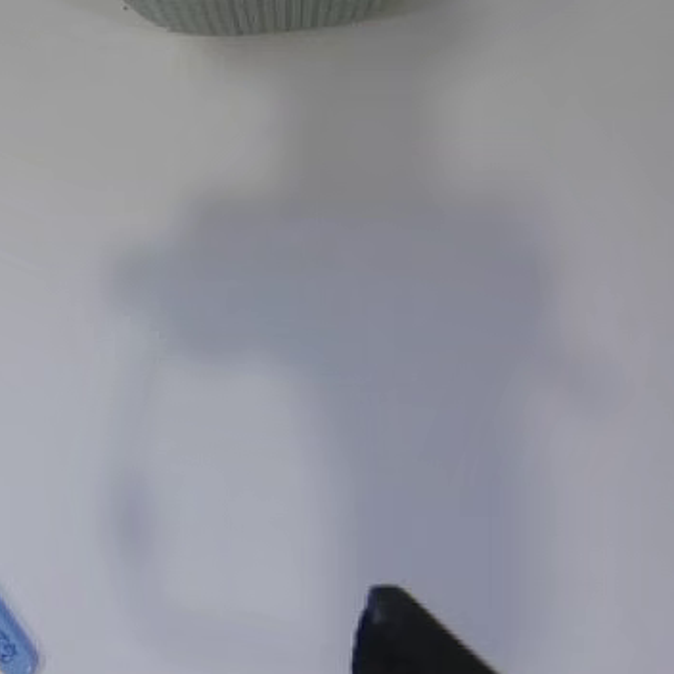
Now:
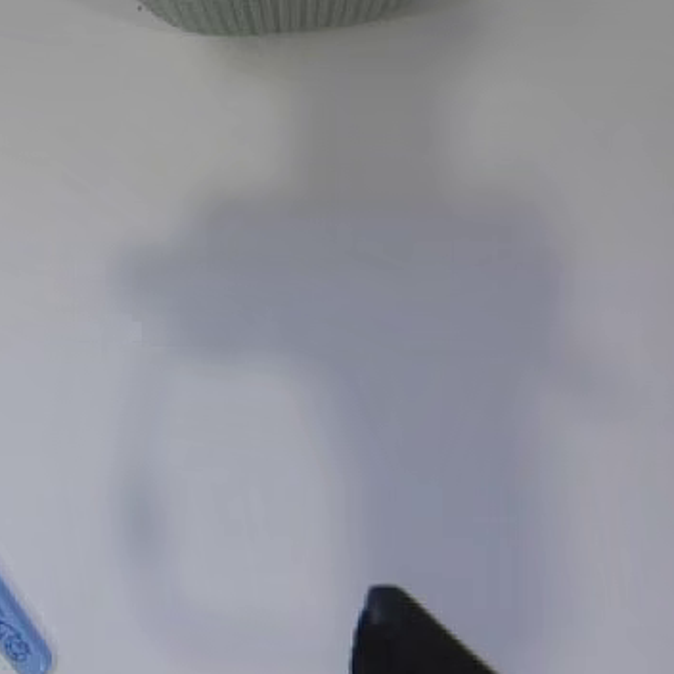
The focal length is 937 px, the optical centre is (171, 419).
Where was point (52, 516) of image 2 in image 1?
[39, 516]
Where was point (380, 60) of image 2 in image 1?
[365, 60]
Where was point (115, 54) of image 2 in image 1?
[101, 54]
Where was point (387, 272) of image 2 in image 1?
[373, 272]
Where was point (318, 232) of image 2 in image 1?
[304, 232]
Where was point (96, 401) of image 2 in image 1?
[83, 401]
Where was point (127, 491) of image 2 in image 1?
[114, 491]
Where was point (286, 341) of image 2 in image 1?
[272, 341]
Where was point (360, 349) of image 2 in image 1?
[347, 349]
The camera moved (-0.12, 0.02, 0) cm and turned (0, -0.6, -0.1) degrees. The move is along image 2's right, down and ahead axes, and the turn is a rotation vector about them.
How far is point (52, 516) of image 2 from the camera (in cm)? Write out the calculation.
In image 1: (39, 516)
Lens distortion: small
Corrected for the turn = (39, 516) rotated by (0, 0.6, 0.1) degrees = (49, 516)
Shift in x = 49 - 52 = -3 px, too small to triangulate
Depth ≈ 39.7 cm
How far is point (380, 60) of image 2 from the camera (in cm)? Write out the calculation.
In image 1: (365, 60)
Lens distortion: small
Corrected for the turn = (365, 60) rotated by (0, 0.6, 0.1) degrees = (376, 60)
Shift in x = 376 - 380 = -4 px, too small to triangulate
Depth ≈ 39.0 cm
